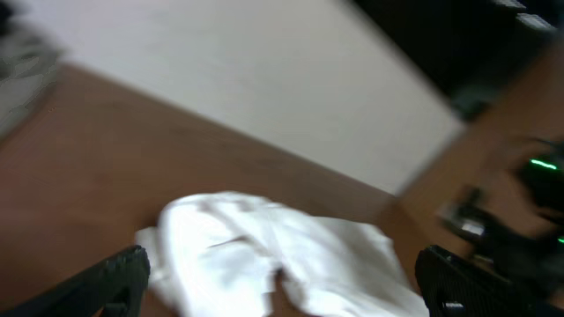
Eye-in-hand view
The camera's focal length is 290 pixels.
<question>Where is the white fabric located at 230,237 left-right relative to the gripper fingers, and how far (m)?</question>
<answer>0.063 metres left or so.</answer>
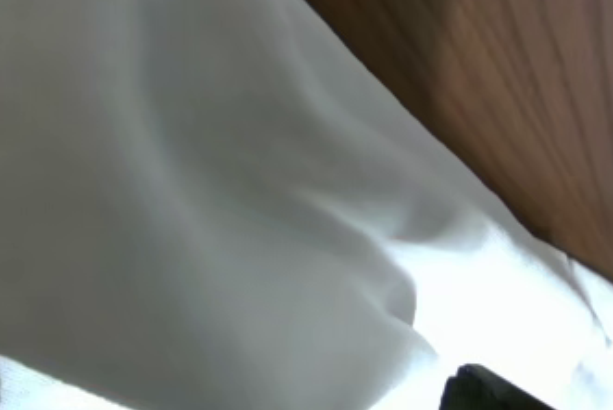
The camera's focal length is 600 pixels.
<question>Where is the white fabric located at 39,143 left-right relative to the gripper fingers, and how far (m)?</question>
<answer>0.024 metres left or so.</answer>
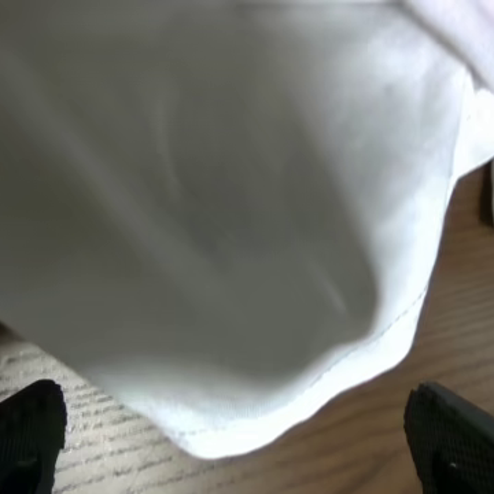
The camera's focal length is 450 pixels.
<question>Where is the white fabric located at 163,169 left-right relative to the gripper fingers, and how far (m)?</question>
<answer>0.017 metres left or so.</answer>
